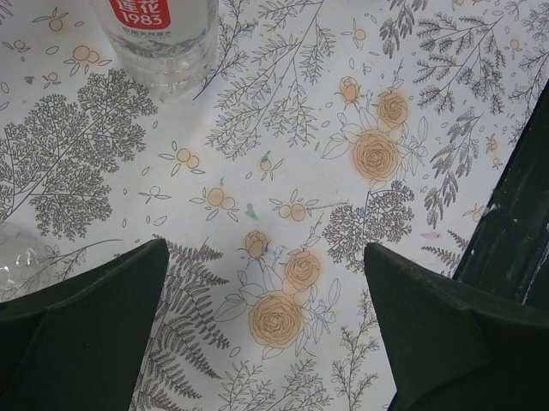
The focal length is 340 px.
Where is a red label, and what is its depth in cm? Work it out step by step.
Location: (143, 14)
Edge pixels: (116, 14), (169, 14)
Span in pixels = 169 - 116 = 53 px
Physical span ~ 2.3 cm
Depth = focal length * physical span / span in pixels = 340 * 2.3 / 53 = 14.8 cm
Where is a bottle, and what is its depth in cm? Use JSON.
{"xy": [163, 40], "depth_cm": 16.4}
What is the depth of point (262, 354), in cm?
24.0
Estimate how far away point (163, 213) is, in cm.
23.1
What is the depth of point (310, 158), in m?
0.253
